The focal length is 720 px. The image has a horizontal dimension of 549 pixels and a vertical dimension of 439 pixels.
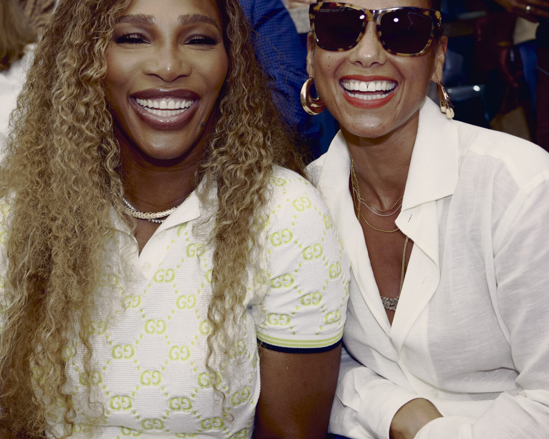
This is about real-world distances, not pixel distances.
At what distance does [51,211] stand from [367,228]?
0.61 meters

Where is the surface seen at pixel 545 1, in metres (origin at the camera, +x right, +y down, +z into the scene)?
(0.85, -0.68, 2.28)

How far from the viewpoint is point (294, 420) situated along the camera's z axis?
1252 millimetres

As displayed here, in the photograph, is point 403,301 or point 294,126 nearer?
point 403,301

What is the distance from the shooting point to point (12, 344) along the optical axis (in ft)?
4.19

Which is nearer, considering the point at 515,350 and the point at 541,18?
the point at 515,350

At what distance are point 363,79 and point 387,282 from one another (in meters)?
0.39

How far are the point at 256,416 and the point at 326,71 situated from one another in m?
0.66

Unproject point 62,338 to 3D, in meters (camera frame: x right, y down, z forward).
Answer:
(-0.38, 0.21, 1.26)

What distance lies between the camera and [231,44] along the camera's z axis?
142 centimetres

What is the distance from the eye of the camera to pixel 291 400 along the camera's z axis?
125 centimetres

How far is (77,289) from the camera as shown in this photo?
1264 mm

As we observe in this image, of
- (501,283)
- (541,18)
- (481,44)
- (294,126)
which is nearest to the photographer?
(501,283)

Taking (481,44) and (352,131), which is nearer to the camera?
(352,131)

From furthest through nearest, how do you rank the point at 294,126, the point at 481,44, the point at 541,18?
the point at 481,44
the point at 541,18
the point at 294,126

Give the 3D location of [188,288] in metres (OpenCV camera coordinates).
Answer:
(-0.15, 0.12, 1.27)

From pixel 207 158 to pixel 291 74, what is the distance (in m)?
1.15

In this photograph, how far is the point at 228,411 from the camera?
49.3 inches

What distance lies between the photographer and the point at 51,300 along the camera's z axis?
1.26 meters

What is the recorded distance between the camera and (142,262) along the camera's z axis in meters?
1.29

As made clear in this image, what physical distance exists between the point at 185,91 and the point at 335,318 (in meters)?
0.49

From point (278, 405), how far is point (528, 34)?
1854mm

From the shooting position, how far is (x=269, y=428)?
1.27 m
